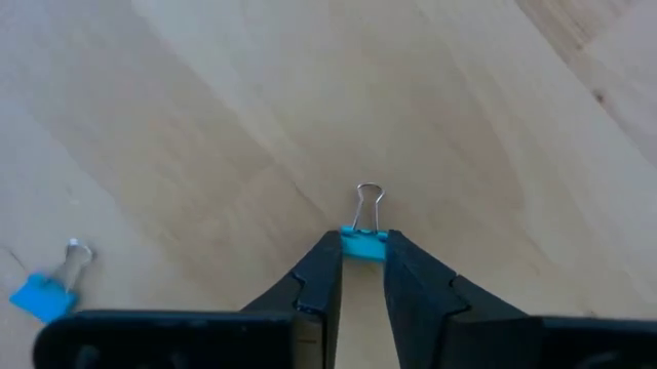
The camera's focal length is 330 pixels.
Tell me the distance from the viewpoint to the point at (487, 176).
106 millimeters.
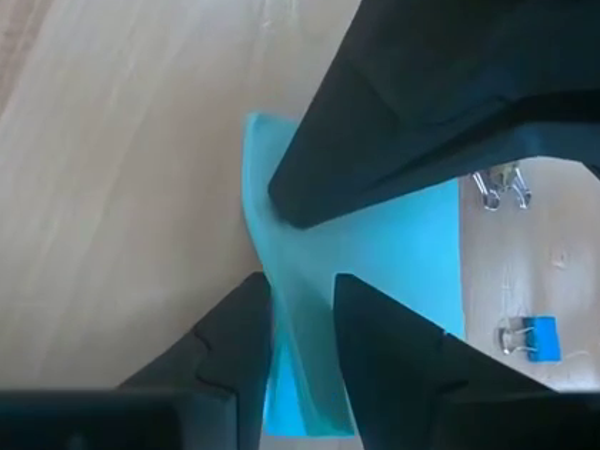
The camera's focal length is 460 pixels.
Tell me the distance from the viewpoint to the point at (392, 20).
86 millimeters.
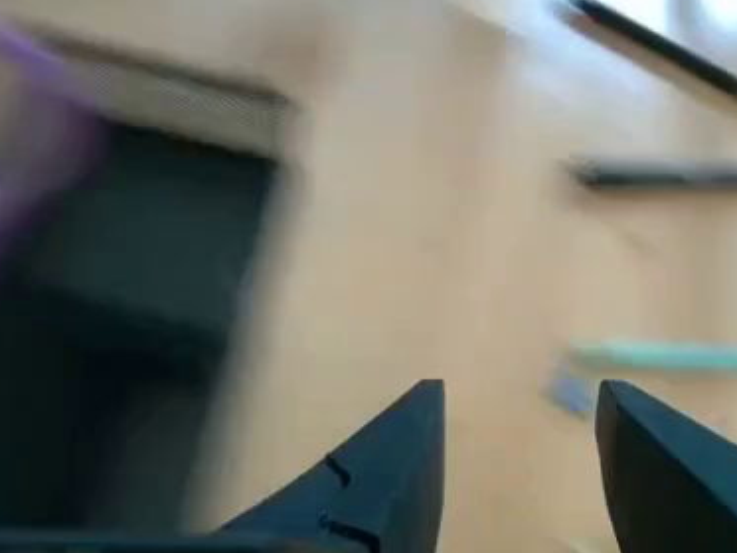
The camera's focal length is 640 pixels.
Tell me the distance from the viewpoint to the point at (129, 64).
316 millimeters.
